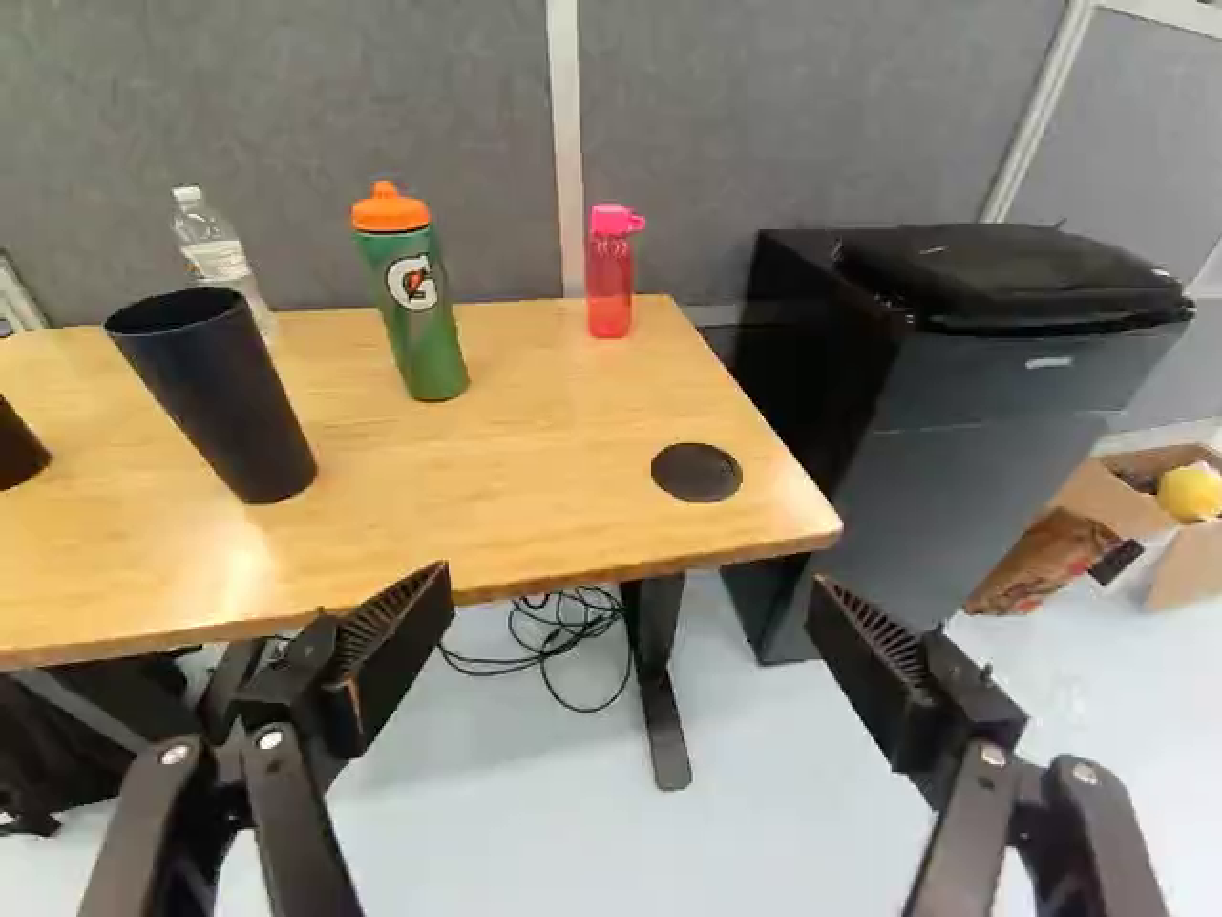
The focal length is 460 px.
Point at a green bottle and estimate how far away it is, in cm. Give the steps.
Location: (396, 239)
Endpoints: (376, 301), (446, 281)
Apparent span = sqrt((446 - 376)^2 + (301 - 281)^2) = 73 px
True span: about 7.5 cm
Depth = focal length * true span / apparent span = 460 * 7.5 / 73 = 47.3 cm
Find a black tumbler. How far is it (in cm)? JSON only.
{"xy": [193, 344], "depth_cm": 31.7}
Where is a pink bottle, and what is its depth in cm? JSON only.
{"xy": [608, 253], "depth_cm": 62.8}
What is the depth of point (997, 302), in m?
0.50
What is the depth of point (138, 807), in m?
0.09
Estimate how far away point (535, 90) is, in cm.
65.7
